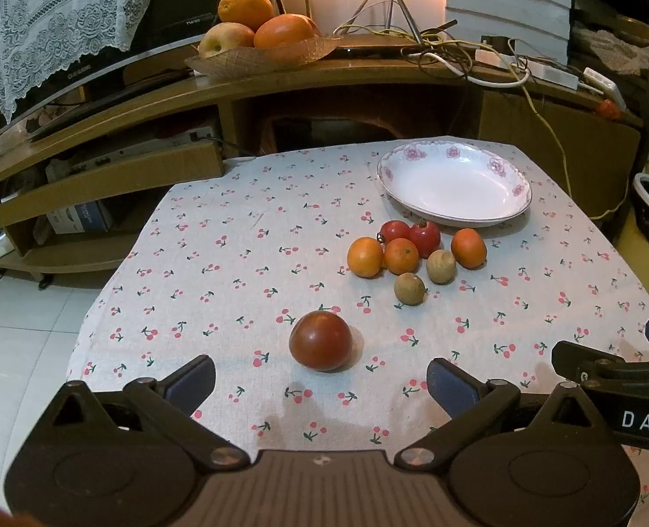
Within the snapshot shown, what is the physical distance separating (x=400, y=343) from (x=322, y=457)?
182 millimetres

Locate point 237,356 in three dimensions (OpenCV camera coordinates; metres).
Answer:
(-0.065, 0.070, 0.232)

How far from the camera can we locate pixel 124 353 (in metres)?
0.233

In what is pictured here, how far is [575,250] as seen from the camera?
27.9 cm

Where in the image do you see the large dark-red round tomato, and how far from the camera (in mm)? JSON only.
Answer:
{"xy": [321, 340], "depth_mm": 200}

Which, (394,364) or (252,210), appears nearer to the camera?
(394,364)

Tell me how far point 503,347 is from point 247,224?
0.927 ft

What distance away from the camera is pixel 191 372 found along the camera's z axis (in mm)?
115

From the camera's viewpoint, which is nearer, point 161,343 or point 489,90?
point 161,343

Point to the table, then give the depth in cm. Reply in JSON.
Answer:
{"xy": [231, 261], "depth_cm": 31.4}

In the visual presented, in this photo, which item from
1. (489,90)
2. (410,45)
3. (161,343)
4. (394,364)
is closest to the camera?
(394,364)

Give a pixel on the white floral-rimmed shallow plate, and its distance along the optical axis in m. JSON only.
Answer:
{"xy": [454, 189], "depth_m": 0.365}

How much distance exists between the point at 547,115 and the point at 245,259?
0.549m

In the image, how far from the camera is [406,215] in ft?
1.138

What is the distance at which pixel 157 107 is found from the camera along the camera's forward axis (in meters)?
0.381

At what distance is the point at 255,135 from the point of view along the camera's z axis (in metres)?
0.504

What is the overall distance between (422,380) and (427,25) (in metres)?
0.828

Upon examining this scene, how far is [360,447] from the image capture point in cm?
17.7

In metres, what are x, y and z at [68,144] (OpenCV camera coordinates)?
(-0.418, -0.204, 0.384)

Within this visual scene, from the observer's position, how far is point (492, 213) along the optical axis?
0.325 m
